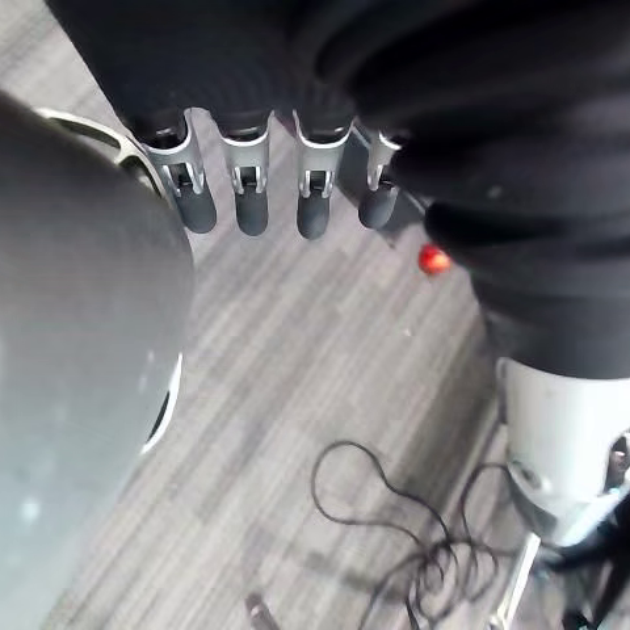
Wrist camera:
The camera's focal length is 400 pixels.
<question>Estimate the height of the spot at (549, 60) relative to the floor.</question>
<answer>61.5 cm</answer>
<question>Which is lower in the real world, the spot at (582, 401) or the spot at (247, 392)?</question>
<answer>The spot at (247, 392)</answer>
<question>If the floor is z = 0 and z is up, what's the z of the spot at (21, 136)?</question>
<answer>56.2 cm</answer>
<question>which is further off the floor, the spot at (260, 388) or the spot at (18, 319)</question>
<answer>The spot at (18, 319)</answer>
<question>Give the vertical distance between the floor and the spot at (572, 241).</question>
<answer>60.7 cm</answer>
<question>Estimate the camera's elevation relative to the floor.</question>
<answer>64.7 cm</answer>
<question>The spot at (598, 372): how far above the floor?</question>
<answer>60.0 cm</answer>
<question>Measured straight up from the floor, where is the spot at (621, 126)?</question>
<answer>61.7 cm</answer>
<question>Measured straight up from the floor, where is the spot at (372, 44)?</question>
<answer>59.5 cm</answer>
